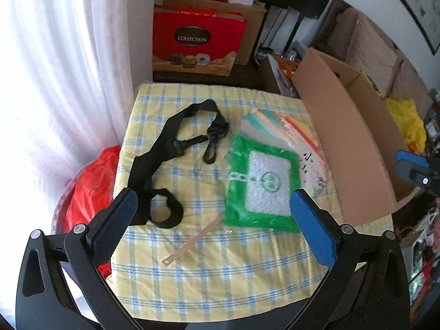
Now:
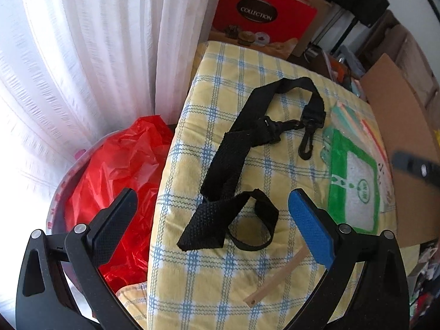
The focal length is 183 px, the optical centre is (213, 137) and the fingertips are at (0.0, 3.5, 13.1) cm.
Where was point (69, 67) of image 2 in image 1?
[49, 123]
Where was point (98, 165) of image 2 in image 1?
[81, 188]
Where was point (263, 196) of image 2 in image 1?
[167, 192]
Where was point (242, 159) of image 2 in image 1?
[153, 171]
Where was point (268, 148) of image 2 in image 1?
[176, 160]
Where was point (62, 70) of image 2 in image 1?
[45, 126]
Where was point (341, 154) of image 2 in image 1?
[243, 155]
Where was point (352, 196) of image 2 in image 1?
[255, 187]
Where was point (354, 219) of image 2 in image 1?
[259, 206]
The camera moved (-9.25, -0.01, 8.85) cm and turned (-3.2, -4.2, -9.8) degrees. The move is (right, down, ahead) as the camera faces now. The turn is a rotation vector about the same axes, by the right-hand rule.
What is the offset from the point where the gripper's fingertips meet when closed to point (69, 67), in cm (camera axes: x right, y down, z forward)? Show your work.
Same point in image 1: (49, 123)
Lens distortion: too large to triangulate
Depth by eye ≈ 16.4 cm
Right of the camera ≈ -18.1 cm
Down from the camera ≈ -8.8 cm
Offset = (right, down, depth) - fingertips = (-18.1, -8.8, 16.4) - (0.0, 3.5, 13.1) = (-18.1, -12.3, 3.3) cm
Would closing now pinch that exact spot? no
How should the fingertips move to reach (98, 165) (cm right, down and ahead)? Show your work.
Same point in image 1: (81, 188)
Lens distortion: too large to triangulate
Depth by eye ≈ 23.1 cm
Right of the camera ≈ -16.9 cm
Down from the camera ≈ 4.1 cm
Offset = (right, down, depth) - fingertips = (-16.9, 4.1, 23.1) - (0.0, 3.5, 13.1) = (-16.9, 0.6, 10.0) cm
Would closing now pinch that exact spot? no
